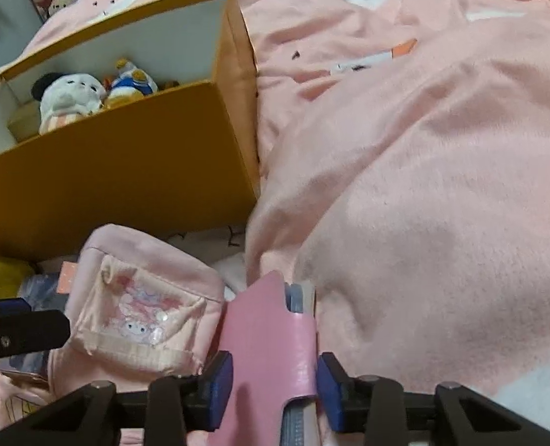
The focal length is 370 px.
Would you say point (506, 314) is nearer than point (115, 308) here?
Yes

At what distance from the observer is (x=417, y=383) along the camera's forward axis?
0.120 metres

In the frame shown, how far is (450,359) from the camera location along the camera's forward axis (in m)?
0.115

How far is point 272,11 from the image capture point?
16.61 inches

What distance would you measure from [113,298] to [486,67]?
24.5cm

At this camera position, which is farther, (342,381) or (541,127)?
(541,127)

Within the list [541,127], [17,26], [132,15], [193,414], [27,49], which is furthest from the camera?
[17,26]

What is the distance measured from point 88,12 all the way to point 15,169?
649 mm

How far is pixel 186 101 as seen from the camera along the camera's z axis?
0.629ft

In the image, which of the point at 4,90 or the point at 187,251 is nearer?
the point at 187,251

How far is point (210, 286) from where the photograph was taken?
220mm

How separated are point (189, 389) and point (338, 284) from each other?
0.098m

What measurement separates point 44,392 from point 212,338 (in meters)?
0.115

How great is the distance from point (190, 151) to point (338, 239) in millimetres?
104

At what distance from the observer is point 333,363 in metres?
0.115

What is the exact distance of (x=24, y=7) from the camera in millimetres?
1494

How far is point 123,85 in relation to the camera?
0.344 m

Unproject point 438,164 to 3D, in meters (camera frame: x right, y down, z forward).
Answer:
(0.079, -0.030, 0.169)

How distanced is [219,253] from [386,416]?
22.0 centimetres

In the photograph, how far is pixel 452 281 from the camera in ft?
0.415

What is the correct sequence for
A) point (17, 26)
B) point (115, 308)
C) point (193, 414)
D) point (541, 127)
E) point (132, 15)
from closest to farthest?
point (193, 414) → point (541, 127) → point (115, 308) → point (132, 15) → point (17, 26)

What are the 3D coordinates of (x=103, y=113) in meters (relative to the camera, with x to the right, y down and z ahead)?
(-0.095, -0.064, 0.189)

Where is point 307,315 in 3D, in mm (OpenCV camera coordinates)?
(15, 42, 165)
